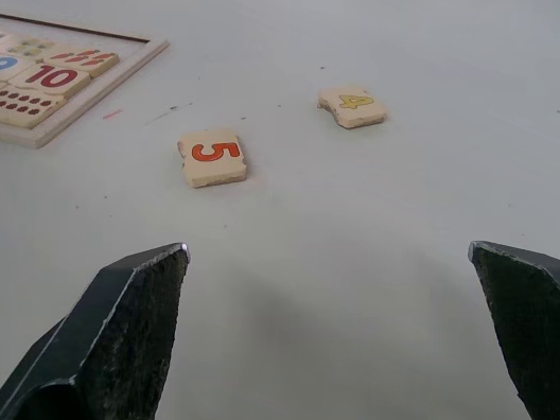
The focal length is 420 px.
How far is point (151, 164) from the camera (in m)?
0.189
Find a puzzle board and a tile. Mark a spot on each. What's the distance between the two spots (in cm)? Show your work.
Puzzle board: pixel (38, 62), depth ≈ 24.3 cm
Tile: pixel (212, 153), depth ≈ 18.8 cm
Difference across the image ≈ 13.1 cm
Depth difference = 24.3 - 18.8 = 5.5 cm
Distance = √(difference across the image² + depth difference²) = √(13.1² + 5.5²) = 14.2 cm
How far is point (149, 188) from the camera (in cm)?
17.8
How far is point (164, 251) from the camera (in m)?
0.089
